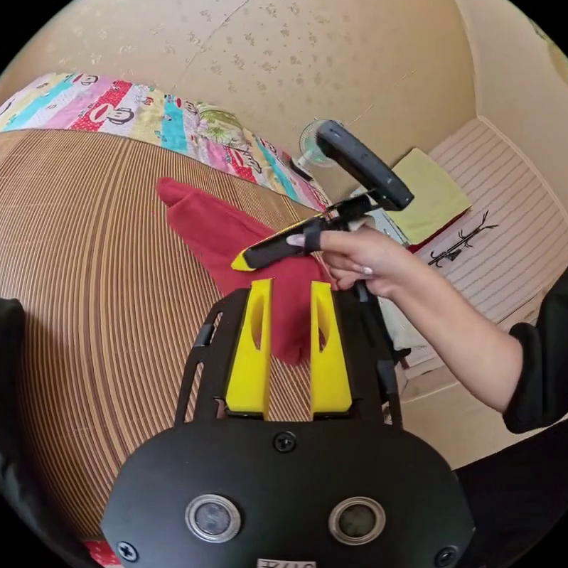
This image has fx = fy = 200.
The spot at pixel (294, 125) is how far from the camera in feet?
4.1 ft
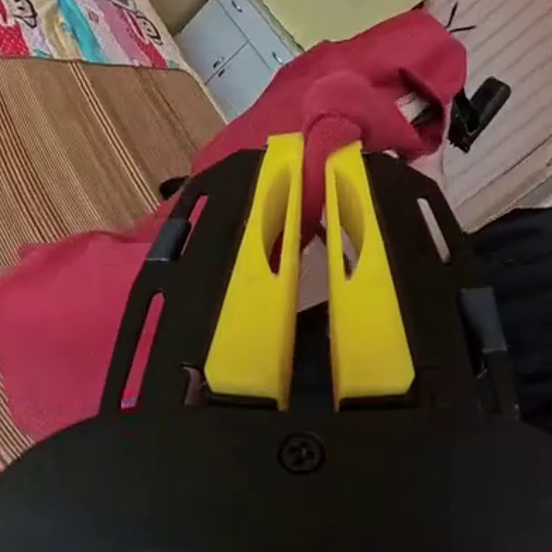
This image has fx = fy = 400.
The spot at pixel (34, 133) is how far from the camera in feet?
2.5 ft
